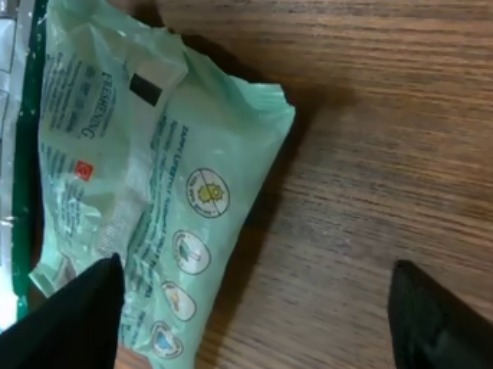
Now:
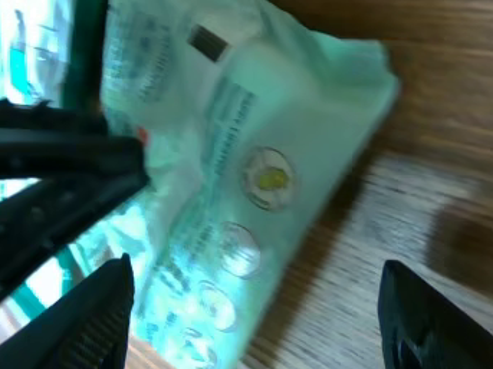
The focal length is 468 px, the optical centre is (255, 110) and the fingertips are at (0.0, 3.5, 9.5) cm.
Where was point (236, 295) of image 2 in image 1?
[192, 289]
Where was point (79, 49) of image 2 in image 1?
[30, 90]
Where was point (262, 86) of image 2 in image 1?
[194, 121]
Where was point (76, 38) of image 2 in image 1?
[28, 79]
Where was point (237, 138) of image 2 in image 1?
[180, 163]
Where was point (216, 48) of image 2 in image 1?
[153, 93]
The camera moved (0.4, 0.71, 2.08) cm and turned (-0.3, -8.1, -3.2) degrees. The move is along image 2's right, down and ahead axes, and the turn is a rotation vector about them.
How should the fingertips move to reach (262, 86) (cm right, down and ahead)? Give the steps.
In image 1: (194, 121)
Lens distortion: small
Corrected for the turn = (194, 121) rotated by (0.3, 8.1, 3.2) degrees = (260, 117)
Parallax in y = 117 - 86 = 31 px
Pixels from centre = 117 - 110 = 7 px
Depth = (focal length * move down - pixels from centre * move ahead) / parallax = (468 * 0.71 - 7 * 2.08) / 31 = (332.28 - 14.56) / 31 = 317.72 / 31 = 10.2 cm
Right of the camera = (x - centre x) * depth / focal length = (262 - 255) * 10.2 / 468 = 0.2 cm
Down from the camera = (y - centre y) * depth / focal length = (86 - 110) * 10.2 / 468 = -0.5 cm
Offset = (right, down, depth) - fingertips = (0.2, -0.5, 10.2) - (0.0, 3.5, 9.5) = (0.2, -4.0, 0.7) cm
If I closed now, would that point be between the fingertips? no
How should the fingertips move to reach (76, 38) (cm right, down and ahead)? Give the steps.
In image 1: (28, 79)
Lens distortion: small
Corrected for the turn = (28, 79) rotated by (0.3, 8.1, 3.2) degrees = (107, 68)
Parallax in x = 107 - 76 = 31 px
Pixels from centre = 107 - 255 = -148 px
Depth = (focal length * move right - pixels from centre * move ahead) / parallax = (468 * 0.4 - (-148) * 2.08) / 31 = (187.2 - (-307.84)) / 31 = 495.04 / 31 = 16.0 cm
Right of the camera = (x - centre x) * depth / focal length = (76 - 255) * 16.0 / 468 = -6.1 cm
Down from the camera = (y - centre y) * depth / focal length = (38 - 110) * 16.0 / 468 = -2.5 cm
Offset = (right, down, depth) - fingertips = (-6.1, -2.5, 16.0) - (0.0, 3.5, 9.5) = (-6.1, -6.0, 6.5) cm
If I closed now, would that point be between the fingertips? no
